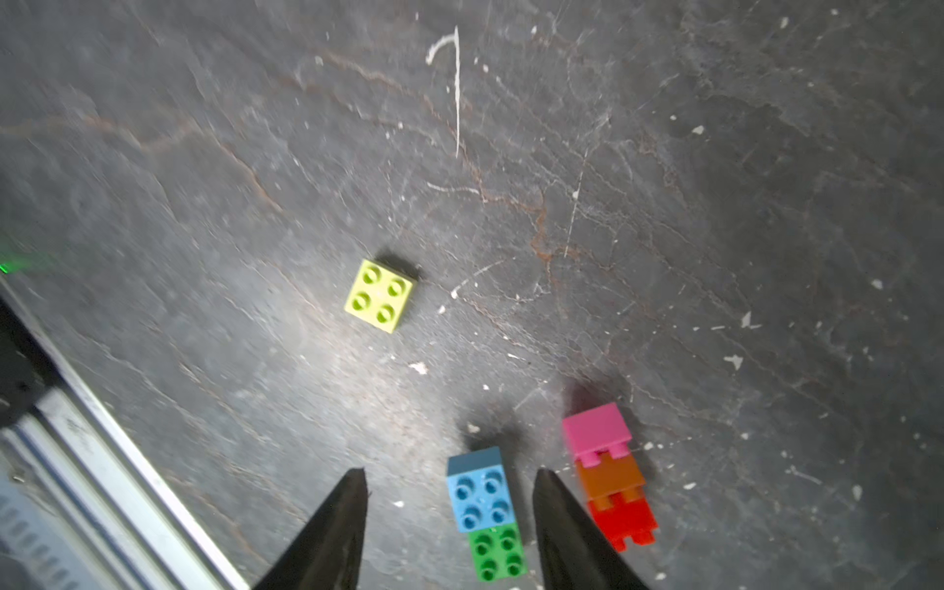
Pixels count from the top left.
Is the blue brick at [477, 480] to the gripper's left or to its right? Right
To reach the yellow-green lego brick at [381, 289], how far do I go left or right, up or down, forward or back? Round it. 2 in to the left, 0 in up, 4 in forward
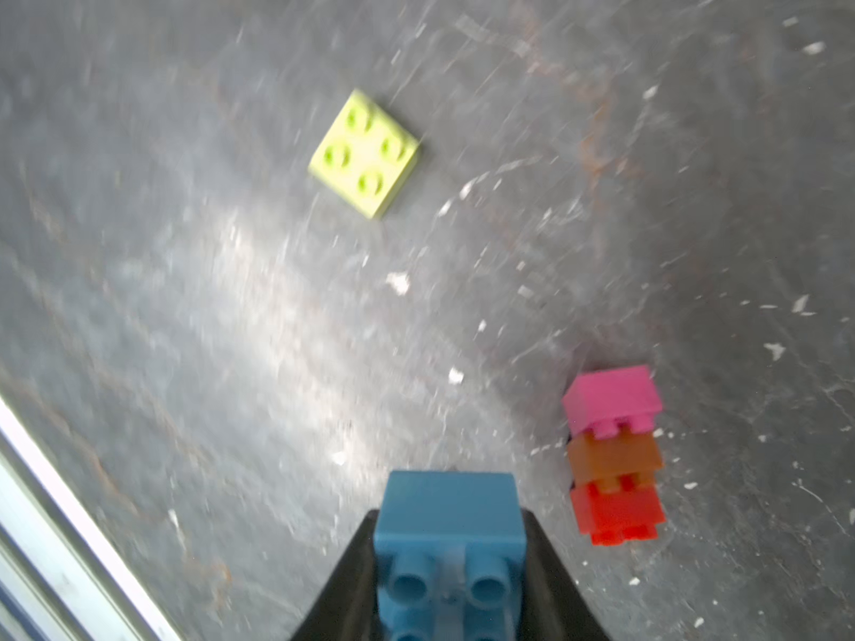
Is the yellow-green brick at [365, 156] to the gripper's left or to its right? Left
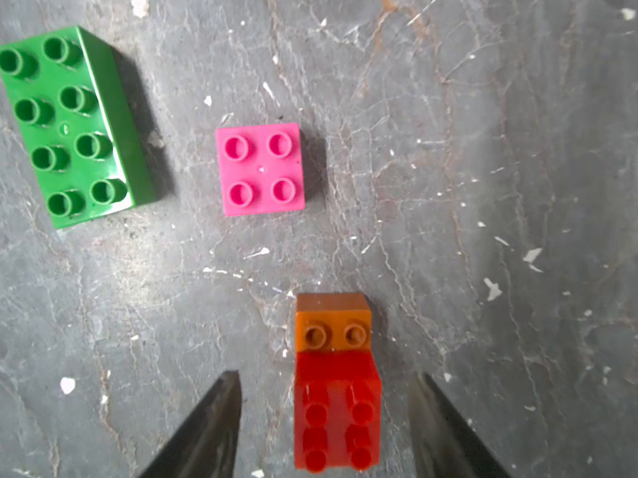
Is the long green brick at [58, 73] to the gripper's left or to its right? Left
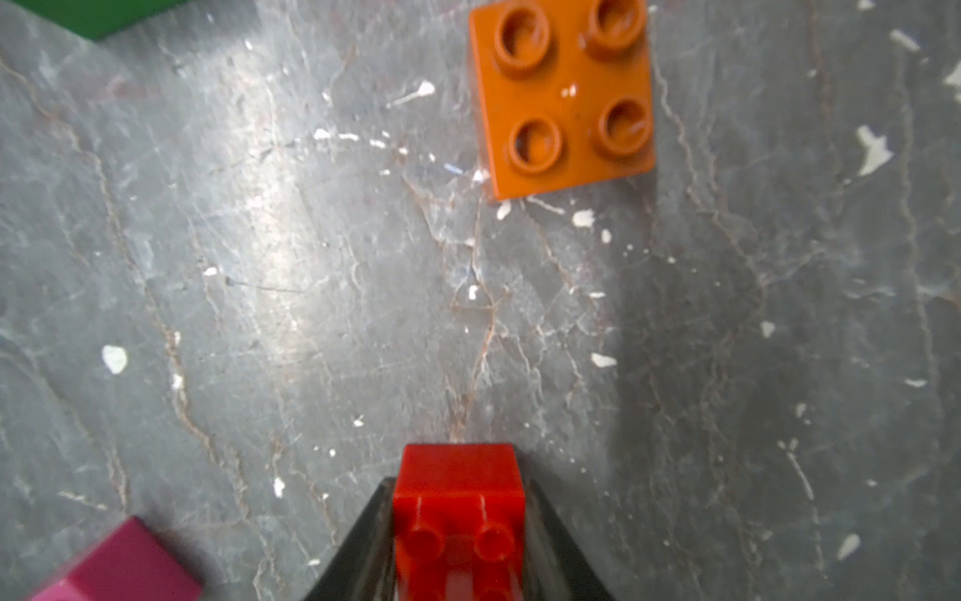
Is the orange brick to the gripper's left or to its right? Right
